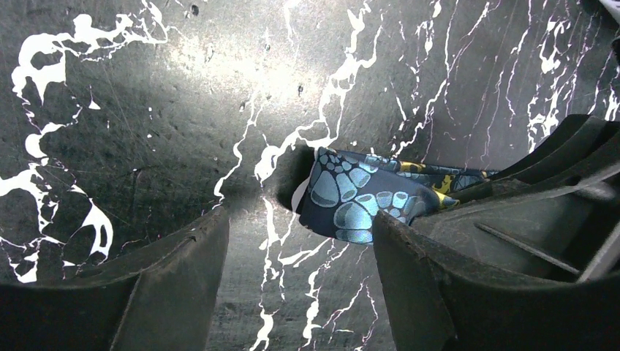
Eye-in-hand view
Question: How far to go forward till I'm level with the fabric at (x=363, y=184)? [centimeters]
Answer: 2.1cm.

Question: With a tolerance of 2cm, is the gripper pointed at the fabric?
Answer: No.

